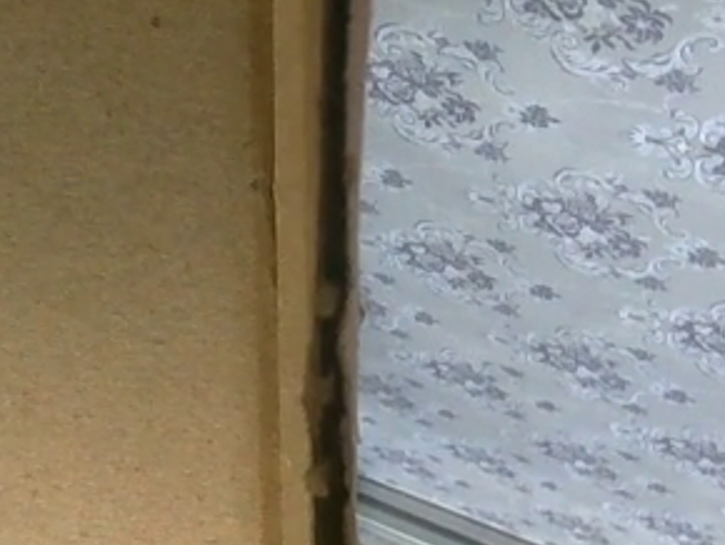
What's the depth of point column 503, row 123 in this frame (m)?
0.364

For this image, determine the depth of point column 376, row 526. [m]
0.789

Depth comparison between point column 543, row 208 and point column 608, row 416: which is farther?
point column 608, row 416

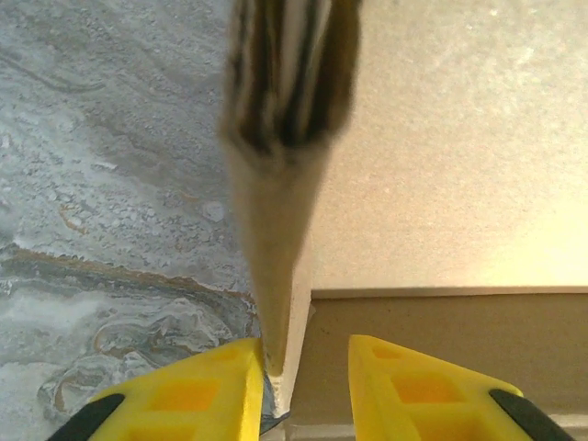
What's the depth of point column 435, row 209 in this frame (m)?
0.133

For this image, determine the depth of point column 118, row 338. [m]
0.162

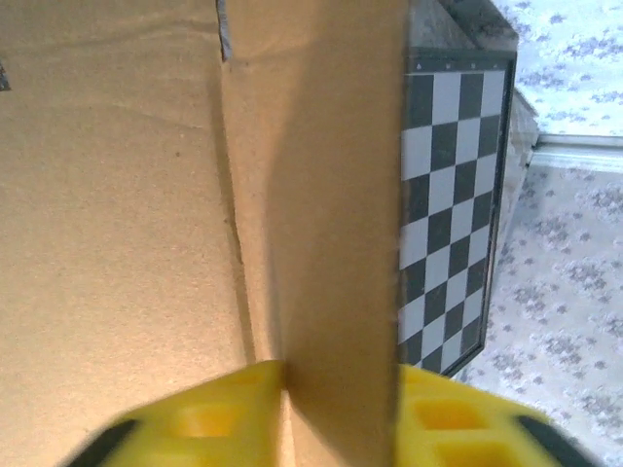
What's the depth of point column 16, row 347 in this frame (m)?
0.197

For this image, determine the depth of point column 101, row 300. [m]
0.216

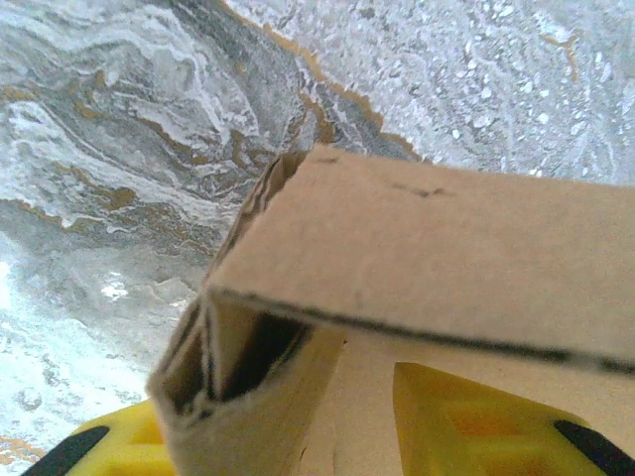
What's the depth of point column 328, row 67 in this frame (m)?
0.090

For this image, determine the depth of point column 8, row 233. [m]
0.083

